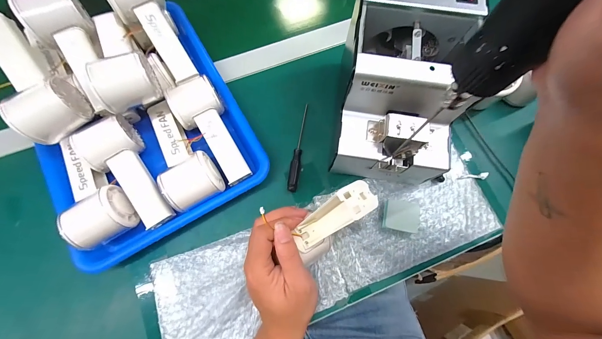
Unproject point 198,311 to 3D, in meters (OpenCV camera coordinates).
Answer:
(-0.122, 0.169, 0.309)

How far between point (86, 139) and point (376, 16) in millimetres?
364

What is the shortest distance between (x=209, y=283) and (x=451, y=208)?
0.325 metres

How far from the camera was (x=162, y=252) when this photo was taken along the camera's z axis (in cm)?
33.1

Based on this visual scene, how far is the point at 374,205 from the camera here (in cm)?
20.8

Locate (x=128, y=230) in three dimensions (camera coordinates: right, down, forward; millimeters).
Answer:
(-207, 73, 311)

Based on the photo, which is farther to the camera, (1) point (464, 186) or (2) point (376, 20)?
(1) point (464, 186)

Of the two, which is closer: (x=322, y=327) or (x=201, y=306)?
(x=201, y=306)

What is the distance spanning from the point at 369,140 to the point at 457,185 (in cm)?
16.2

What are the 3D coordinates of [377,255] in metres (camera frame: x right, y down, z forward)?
(0.096, 0.108, 0.326)

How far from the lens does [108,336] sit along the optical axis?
304 mm

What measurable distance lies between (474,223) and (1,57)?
0.605 m

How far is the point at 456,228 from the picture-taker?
337 millimetres

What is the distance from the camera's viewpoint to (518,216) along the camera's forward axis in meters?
0.200

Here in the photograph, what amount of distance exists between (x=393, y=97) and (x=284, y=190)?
0.593 feet

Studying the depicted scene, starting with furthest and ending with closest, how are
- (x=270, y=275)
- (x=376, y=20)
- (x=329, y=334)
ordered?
(x=329, y=334), (x=376, y=20), (x=270, y=275)

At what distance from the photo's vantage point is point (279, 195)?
35.8cm

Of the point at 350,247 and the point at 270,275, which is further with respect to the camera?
the point at 350,247

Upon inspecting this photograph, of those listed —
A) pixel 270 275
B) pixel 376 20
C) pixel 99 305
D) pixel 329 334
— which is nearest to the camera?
pixel 270 275

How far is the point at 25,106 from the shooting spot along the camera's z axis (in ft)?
0.924

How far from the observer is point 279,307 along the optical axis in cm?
24.7

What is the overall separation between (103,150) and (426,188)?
0.416 m

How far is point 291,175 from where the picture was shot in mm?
349
